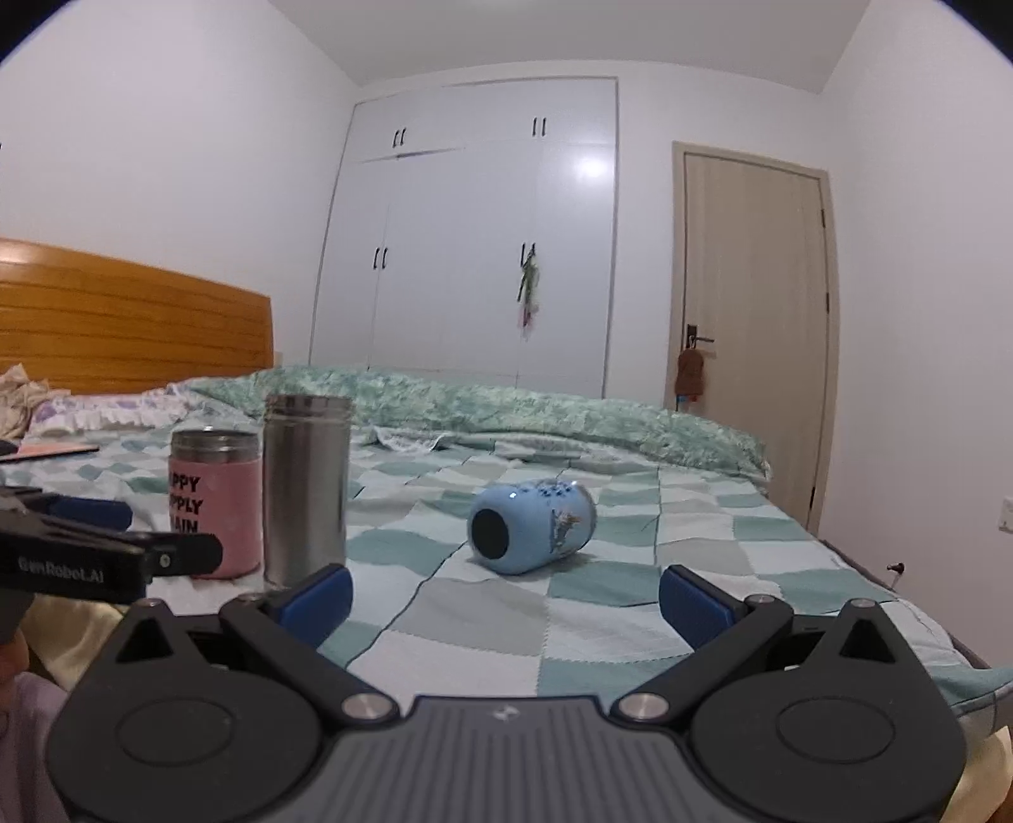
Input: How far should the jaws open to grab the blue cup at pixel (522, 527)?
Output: 0.076 m
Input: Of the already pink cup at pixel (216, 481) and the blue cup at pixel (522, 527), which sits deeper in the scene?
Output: the blue cup
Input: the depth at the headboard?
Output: 1.245 m
